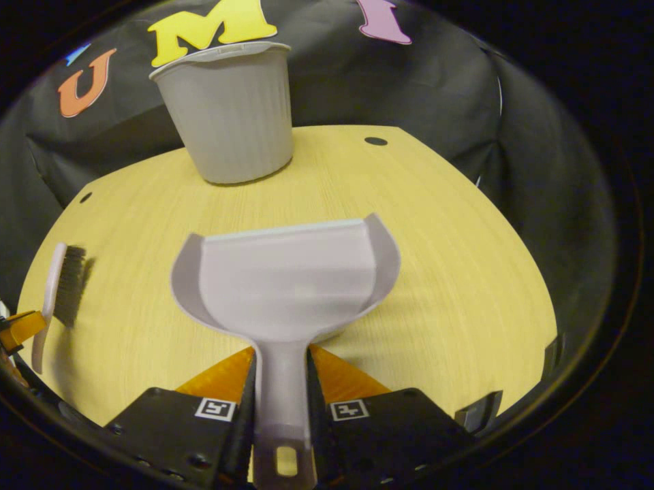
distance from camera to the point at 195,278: 18 cm
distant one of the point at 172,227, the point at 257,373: the point at 172,227
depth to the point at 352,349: 17 cm
